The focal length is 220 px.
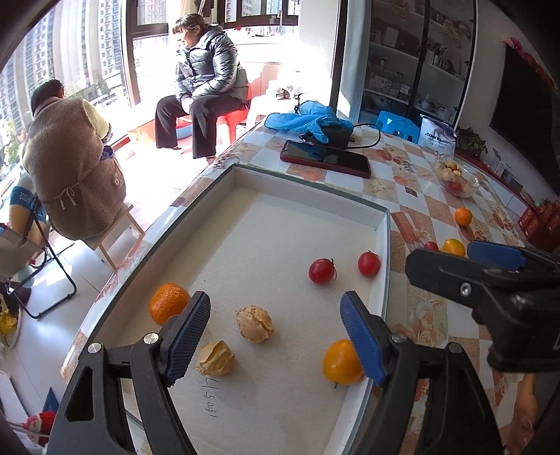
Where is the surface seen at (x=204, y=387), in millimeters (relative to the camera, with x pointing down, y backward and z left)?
(115, -132, 54)

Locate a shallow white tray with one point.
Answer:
(308, 181)

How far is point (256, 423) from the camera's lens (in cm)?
11.6

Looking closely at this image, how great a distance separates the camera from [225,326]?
16.8 cm

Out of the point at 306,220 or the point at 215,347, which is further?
the point at 306,220

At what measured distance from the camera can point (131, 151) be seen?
4.743ft

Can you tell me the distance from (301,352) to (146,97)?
84.48 inches

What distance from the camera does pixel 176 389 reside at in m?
0.13

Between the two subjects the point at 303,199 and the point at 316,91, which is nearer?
the point at 303,199

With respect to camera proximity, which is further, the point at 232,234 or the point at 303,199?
the point at 303,199

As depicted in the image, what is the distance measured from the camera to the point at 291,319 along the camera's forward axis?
176mm

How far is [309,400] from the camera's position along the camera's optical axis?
0.13 m

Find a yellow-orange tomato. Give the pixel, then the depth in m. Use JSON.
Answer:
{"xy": [341, 362], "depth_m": 0.126}

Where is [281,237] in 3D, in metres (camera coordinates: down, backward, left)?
(-0.002, -0.236, -0.007)

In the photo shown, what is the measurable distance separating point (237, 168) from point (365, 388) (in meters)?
0.28

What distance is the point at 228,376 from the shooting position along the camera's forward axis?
14.0 centimetres

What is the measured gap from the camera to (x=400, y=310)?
18.4cm

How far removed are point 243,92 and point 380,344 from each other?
59.28 inches

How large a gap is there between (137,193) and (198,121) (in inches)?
23.70

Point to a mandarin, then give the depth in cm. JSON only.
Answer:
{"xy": [169, 302], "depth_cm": 14.4}
